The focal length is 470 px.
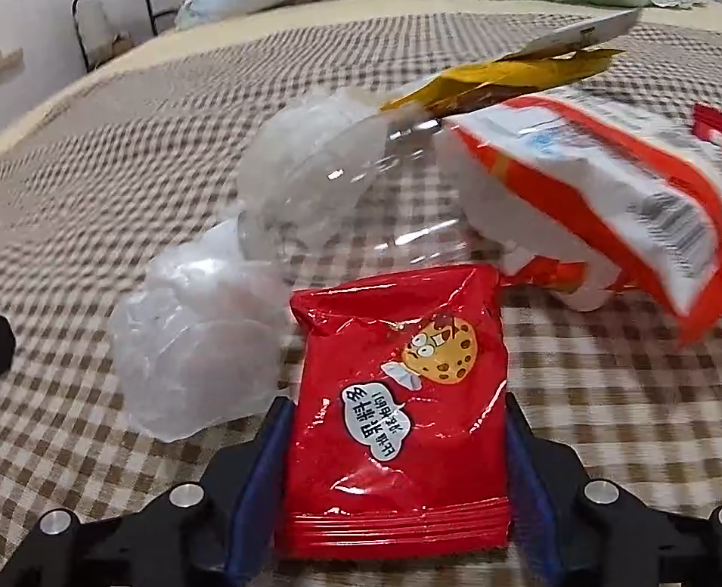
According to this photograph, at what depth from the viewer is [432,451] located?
0.349ft

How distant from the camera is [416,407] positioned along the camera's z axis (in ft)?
0.367

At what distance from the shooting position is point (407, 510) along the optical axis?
0.103 metres

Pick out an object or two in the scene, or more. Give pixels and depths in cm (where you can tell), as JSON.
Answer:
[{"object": "orange-and-white snack bag", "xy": [618, 194]}, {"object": "yellow wrapper", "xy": [512, 80]}, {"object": "crumpled white plastic bag", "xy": [202, 345]}, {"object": "red cookie packet", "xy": [399, 420], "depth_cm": 11.1}]

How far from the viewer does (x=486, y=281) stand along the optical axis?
0.416ft

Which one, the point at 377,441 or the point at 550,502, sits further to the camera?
the point at 377,441

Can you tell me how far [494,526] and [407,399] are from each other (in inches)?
1.52

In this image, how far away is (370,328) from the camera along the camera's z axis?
0.127m

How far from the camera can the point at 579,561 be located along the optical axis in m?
0.063

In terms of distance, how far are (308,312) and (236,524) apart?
2.65 inches

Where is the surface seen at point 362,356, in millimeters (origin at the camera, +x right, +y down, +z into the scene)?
(0, 17, 122)

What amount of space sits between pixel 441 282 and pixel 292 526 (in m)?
0.075

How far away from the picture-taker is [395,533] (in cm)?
10.0

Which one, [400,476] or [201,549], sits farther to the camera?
[400,476]

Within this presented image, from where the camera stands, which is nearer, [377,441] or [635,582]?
[635,582]

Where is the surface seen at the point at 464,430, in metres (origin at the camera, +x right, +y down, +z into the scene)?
(0.025, 0.033, 0.107)

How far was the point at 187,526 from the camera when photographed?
73 millimetres
